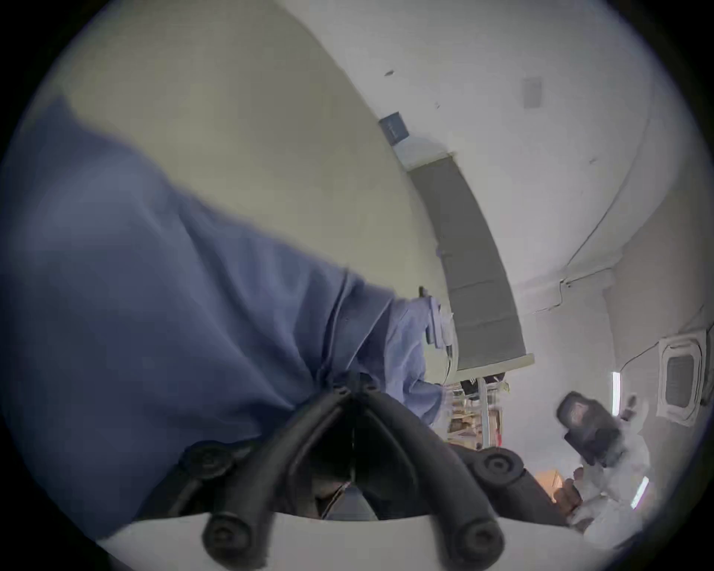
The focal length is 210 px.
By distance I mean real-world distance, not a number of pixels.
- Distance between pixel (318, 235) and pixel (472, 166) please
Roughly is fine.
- about 1.52 m
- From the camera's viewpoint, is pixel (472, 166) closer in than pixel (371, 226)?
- no
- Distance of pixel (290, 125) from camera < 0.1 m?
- no
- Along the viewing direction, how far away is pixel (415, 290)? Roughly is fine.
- about 0.47 m
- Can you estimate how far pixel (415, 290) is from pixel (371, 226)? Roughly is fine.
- about 0.22 m
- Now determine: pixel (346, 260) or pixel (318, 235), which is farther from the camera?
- pixel (346, 260)
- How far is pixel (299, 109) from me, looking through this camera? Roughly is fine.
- about 0.20 m
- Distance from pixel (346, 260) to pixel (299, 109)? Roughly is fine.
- about 0.20 m
